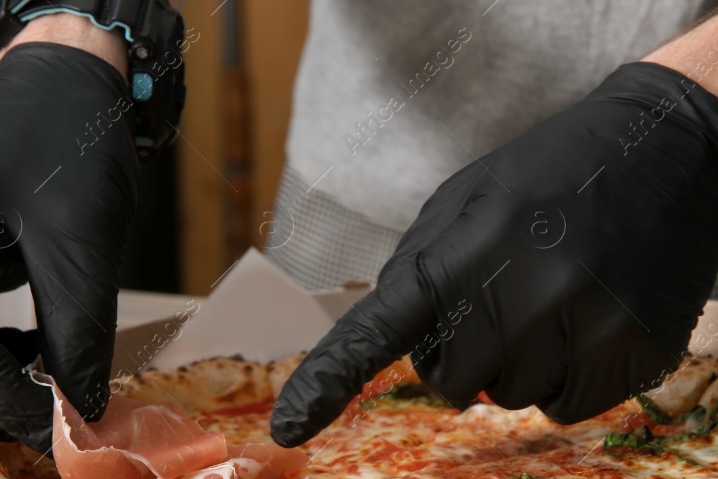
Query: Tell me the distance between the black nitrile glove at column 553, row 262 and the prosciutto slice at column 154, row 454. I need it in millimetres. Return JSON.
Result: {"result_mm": 163}
